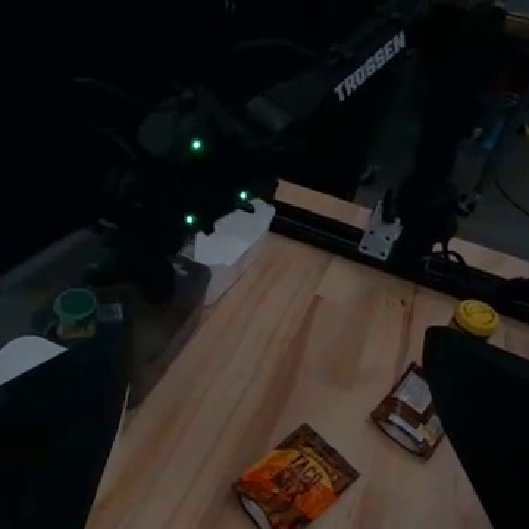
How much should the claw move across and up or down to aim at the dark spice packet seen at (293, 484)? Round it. 4 centimetres to the right and 31 centimetres down
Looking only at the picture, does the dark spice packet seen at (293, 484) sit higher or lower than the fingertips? lower
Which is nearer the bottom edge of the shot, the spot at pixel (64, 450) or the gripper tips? the spot at pixel (64, 450)
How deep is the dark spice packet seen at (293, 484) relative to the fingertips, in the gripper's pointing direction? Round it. about 28 centimetres
